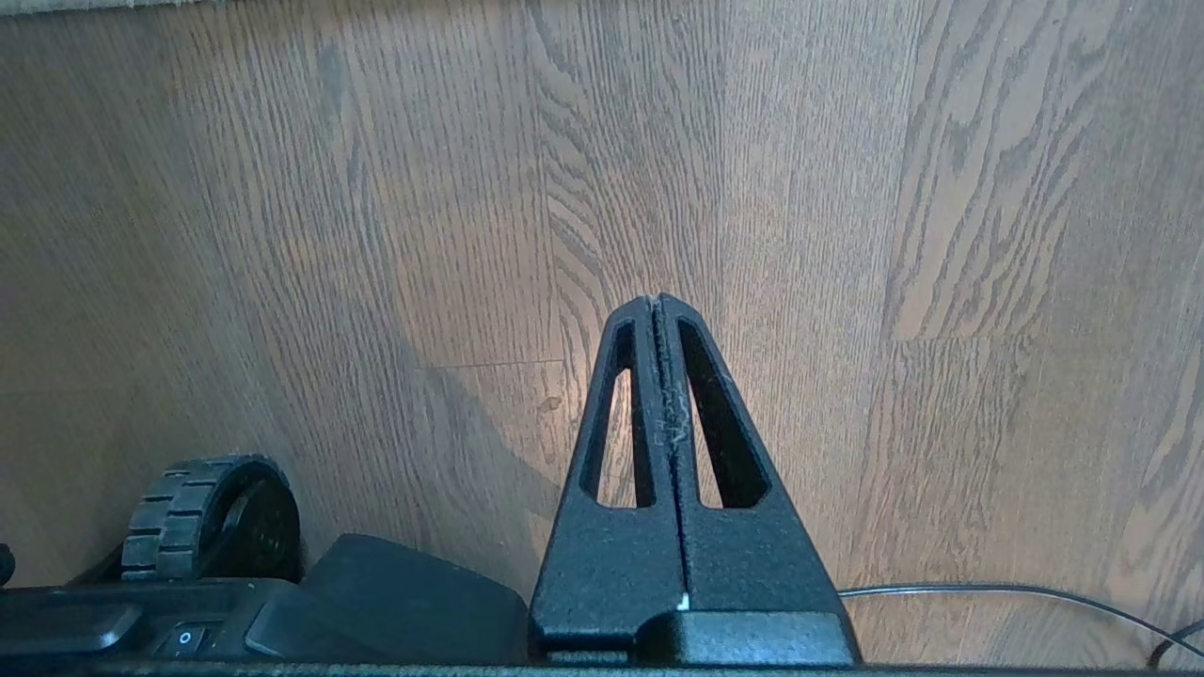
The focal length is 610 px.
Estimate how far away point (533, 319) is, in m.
0.47
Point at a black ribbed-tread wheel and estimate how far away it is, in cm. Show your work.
Location: (214, 525)
Opposite edges: (132, 518), (298, 518)
Size in the image = 298 - 132 = 166 px
Physical size ≈ 12.5 cm
Depth = focal length * physical size / size in the image = 610 * 12.5 / 166 = 45.9 cm
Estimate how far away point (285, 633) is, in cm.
34.7
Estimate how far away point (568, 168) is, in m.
0.42
